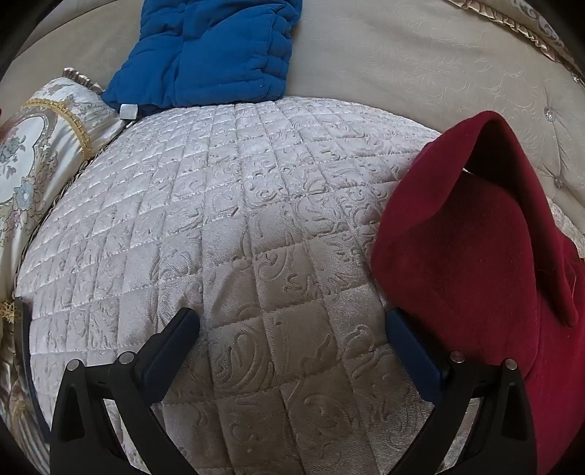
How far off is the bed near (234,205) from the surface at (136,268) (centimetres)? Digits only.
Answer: 8.1
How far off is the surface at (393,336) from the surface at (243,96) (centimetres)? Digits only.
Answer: 34.2
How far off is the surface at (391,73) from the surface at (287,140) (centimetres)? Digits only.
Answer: 23.8
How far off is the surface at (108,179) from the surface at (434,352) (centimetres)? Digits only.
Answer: 32.9
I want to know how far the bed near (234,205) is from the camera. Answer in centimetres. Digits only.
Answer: 15.1
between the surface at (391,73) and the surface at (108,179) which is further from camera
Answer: surface at (391,73)
